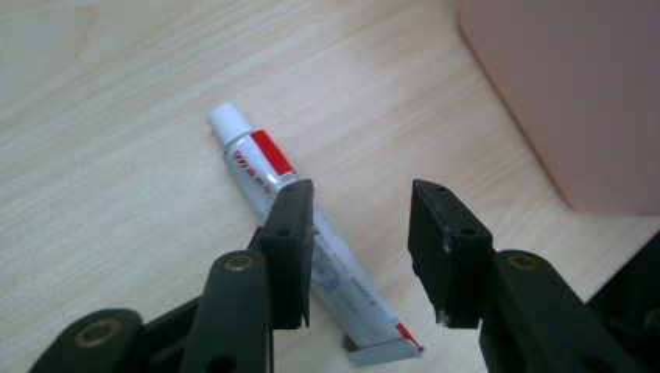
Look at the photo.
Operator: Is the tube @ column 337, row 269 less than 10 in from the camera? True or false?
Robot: True
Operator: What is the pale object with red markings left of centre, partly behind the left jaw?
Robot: A squeezable tube with a white cap
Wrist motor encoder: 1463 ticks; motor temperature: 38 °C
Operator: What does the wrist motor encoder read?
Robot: 1463 ticks
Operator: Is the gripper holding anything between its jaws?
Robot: No, the gripper's jaws are open with nothing held between them.
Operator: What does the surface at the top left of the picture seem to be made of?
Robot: It seems to be made of light-coloured wood or a wood-look laminate.
